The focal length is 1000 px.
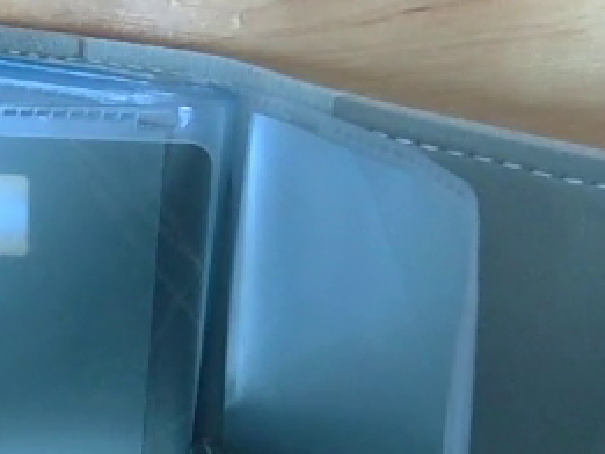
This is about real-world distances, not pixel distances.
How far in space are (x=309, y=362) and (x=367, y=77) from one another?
4.0 centimetres

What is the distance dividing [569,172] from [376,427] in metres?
0.04

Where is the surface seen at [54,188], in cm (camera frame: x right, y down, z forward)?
(-3.2, -0.5, 12.6)

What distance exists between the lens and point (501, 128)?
14.2 cm

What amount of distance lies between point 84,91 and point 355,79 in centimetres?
3.7

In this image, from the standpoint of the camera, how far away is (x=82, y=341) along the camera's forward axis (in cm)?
13.2

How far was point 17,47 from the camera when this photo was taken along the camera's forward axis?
0.485 ft

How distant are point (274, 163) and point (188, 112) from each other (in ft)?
0.04

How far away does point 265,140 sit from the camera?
130 mm

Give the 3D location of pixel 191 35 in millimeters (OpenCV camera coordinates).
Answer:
(-16, -27, 145)

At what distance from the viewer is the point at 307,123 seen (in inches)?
5.10

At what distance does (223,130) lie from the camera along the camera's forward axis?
0.424 feet

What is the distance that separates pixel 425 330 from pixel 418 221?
0.01 m

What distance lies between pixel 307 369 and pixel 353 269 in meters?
0.01

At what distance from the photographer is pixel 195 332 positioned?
0.14 meters

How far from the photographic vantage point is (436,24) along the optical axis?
14.1 cm

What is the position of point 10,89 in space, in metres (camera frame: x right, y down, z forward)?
(-0.039, -0.019, 0.132)

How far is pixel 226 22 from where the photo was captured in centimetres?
14.4
